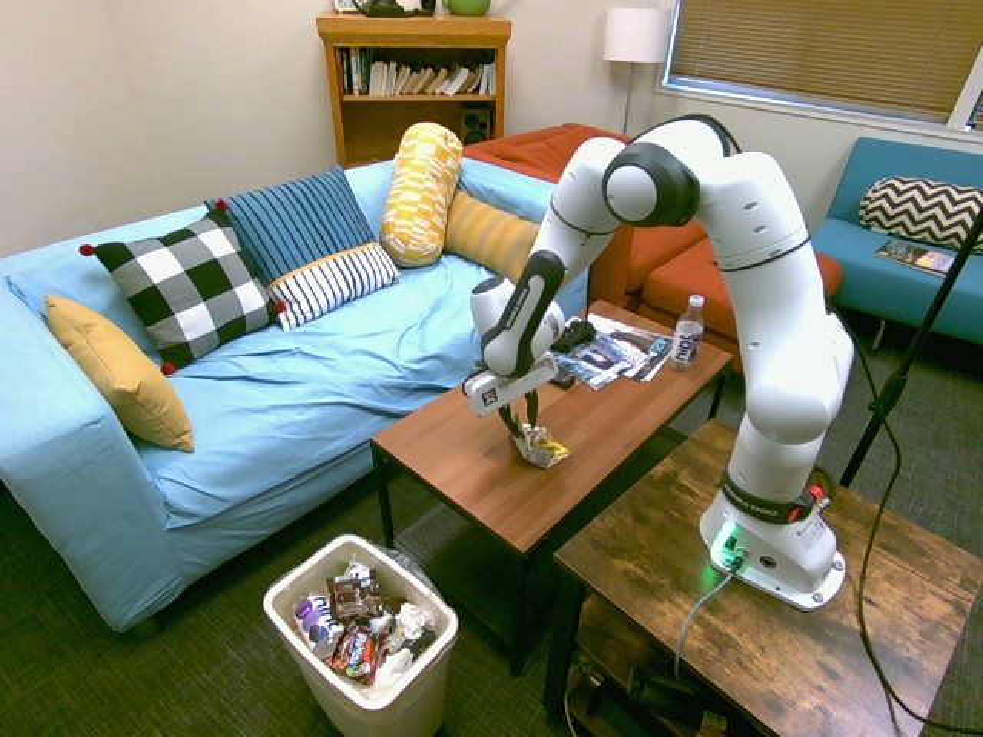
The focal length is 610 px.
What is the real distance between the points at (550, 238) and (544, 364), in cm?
37.2
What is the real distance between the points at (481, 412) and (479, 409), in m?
0.008
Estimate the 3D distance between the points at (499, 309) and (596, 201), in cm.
30.9
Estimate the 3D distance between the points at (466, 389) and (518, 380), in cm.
11.0
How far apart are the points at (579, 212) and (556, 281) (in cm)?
10.7
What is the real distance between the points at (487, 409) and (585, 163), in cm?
53.1
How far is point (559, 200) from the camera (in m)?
0.902
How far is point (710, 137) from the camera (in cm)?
77.1
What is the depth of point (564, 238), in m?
0.908
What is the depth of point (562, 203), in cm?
89.4
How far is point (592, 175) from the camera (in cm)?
84.2
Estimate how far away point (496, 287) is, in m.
1.096
